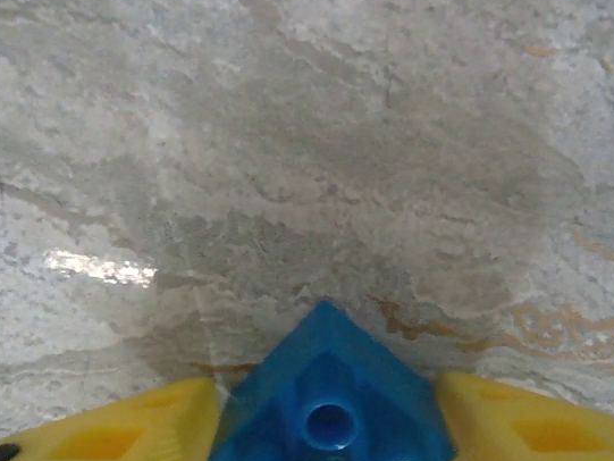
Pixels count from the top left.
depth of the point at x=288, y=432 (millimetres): 77
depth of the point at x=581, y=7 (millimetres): 74
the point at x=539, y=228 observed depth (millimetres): 83
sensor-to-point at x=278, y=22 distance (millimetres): 76
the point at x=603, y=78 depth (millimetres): 76
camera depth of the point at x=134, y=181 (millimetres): 84
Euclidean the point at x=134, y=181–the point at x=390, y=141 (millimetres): 48
